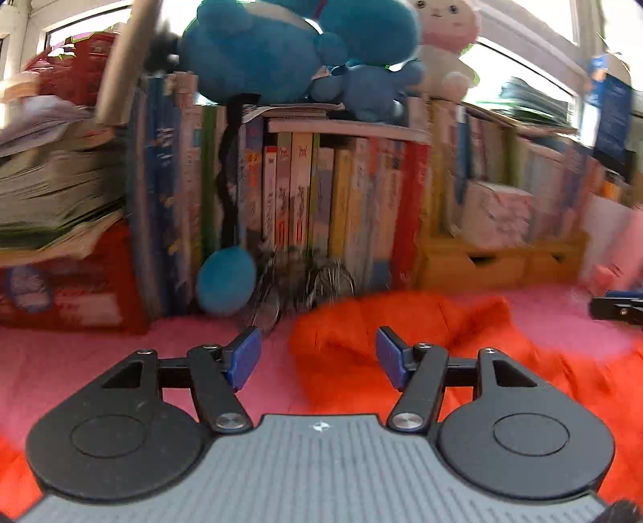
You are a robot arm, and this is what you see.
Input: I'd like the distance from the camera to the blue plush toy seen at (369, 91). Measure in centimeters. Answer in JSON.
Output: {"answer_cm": 32.3}
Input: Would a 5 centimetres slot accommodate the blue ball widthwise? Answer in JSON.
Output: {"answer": false}
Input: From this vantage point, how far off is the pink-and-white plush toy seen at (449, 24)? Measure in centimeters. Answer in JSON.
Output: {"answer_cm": 31.9}
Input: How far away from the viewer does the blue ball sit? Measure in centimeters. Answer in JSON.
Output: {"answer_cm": 31.6}
